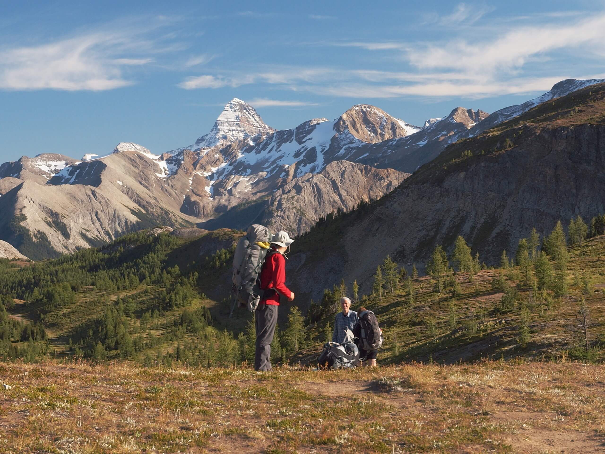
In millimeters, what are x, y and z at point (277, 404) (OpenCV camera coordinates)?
(-764, 5350, 15102)

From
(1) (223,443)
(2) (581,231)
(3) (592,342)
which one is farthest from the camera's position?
(2) (581,231)

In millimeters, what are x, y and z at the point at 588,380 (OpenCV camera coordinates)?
(10784, 5772, 18906)

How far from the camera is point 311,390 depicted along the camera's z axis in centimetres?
1719

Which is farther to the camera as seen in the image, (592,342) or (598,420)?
(592,342)

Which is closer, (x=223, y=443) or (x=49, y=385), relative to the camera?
(x=223, y=443)

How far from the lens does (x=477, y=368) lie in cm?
2159

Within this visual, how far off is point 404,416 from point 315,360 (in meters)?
38.9

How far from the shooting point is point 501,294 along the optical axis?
5381 cm

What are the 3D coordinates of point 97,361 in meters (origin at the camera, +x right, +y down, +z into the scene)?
(-12.86, 8.40, 31.42)

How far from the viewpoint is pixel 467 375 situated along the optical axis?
1948 cm

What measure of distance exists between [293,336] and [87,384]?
6293 cm

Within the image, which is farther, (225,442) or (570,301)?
(570,301)

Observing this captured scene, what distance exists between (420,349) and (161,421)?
3207cm

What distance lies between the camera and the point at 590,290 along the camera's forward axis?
139 feet

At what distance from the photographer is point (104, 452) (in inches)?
425

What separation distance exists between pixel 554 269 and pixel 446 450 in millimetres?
50140

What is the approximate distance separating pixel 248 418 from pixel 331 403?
281 centimetres

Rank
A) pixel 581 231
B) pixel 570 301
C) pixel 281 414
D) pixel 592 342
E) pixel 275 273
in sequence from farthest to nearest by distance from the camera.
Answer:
pixel 581 231, pixel 570 301, pixel 592 342, pixel 275 273, pixel 281 414

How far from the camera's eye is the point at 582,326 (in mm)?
29906

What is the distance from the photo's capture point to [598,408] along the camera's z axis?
15.0 metres

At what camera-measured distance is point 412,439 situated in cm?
1215

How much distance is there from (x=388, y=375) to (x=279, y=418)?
6.17 m
